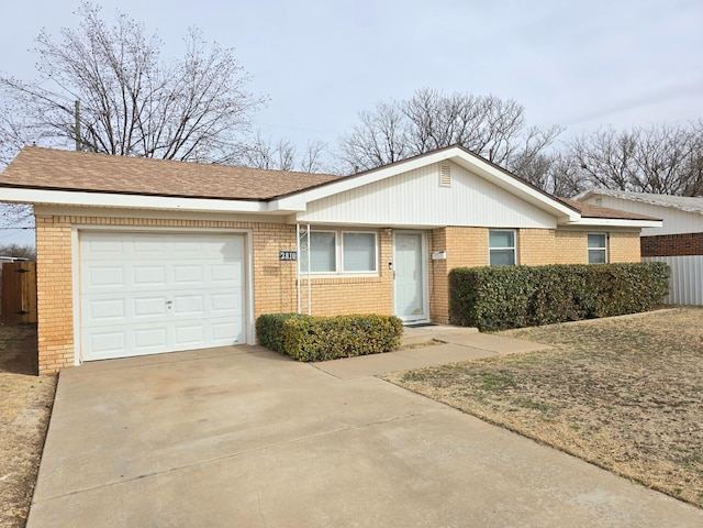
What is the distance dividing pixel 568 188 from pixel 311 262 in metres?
35.9

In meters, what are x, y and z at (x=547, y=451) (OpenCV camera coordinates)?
(1.68, 1.60, 4.11)

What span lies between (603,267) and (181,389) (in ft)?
36.3

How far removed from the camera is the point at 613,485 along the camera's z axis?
137 inches

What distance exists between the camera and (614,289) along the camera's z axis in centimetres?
1297

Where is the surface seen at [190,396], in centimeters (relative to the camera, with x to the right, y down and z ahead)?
(-202, 166, 601)

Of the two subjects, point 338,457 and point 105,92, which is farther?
point 105,92

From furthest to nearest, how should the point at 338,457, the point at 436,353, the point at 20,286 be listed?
the point at 20,286 → the point at 436,353 → the point at 338,457

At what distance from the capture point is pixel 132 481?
12.3 feet

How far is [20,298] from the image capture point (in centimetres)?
1488

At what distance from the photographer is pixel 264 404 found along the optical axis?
5.63 meters

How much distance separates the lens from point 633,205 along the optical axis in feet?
65.8

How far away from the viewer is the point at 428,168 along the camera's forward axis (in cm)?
1107

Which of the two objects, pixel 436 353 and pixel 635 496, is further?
pixel 436 353

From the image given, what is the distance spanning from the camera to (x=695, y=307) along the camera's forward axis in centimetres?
1479

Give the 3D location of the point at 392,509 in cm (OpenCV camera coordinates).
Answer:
(28, 166, 323)

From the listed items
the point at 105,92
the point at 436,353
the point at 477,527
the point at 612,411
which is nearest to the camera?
the point at 477,527

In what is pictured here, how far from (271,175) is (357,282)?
149 inches

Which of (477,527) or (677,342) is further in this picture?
(677,342)

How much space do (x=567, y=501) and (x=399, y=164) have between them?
7986 mm

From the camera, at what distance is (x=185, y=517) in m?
3.18

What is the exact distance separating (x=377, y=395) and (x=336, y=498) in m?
2.56

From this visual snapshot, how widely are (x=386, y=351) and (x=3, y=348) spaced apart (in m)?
8.11
